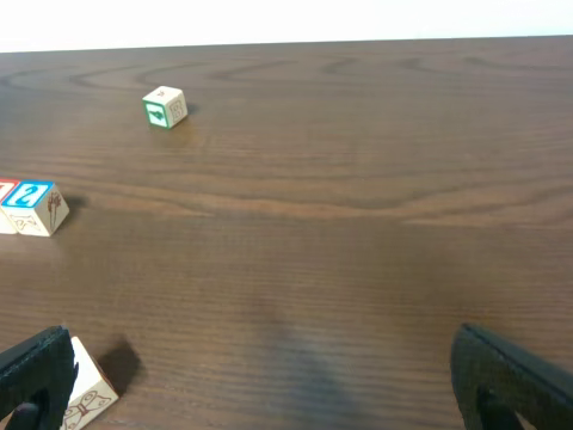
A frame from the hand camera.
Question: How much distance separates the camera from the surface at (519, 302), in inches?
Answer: 9.2 inches.

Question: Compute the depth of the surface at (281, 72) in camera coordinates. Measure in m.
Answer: 0.474 metres.

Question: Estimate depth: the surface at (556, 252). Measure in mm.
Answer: 261 millimetres.

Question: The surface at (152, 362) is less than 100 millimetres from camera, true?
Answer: No.

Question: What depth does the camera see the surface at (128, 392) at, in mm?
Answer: 199 millimetres.

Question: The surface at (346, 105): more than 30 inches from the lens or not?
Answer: No.

